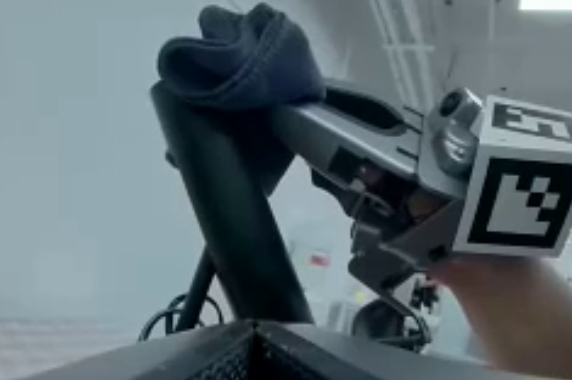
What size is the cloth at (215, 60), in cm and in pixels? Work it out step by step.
Actual span ≈ 8.8 cm
Edge pixels: (158, 63), (312, 55)
Span in the image = √((312 - 158)² + (63 - 55)²) = 154 px
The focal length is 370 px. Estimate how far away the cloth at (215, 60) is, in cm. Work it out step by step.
Depth = focal length × actual span / span in the image = 370 × 8.8 / 154 = 21.1 cm
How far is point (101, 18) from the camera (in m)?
1.11
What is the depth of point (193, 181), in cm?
20.5
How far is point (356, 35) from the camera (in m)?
3.14
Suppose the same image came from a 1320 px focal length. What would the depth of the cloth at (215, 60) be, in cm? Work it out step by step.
Depth = focal length × actual span / span in the image = 1320 × 8.8 / 154 = 75.4 cm
